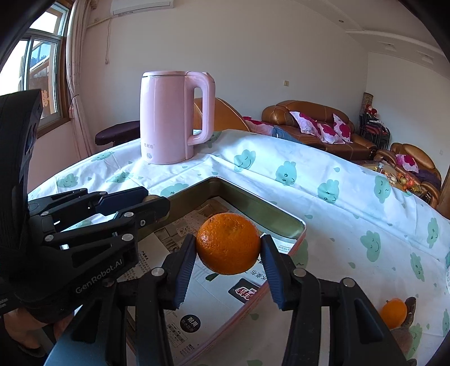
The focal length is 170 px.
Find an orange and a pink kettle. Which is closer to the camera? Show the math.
Orange: at (228, 243), depth ≈ 10.5 cm
Pink kettle: at (168, 139), depth ≈ 35.4 cm
Compare the depths: 10.5 < 35.4
Answer: orange
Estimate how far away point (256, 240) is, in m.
0.110
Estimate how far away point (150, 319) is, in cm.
4.7
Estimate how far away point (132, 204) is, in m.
0.153
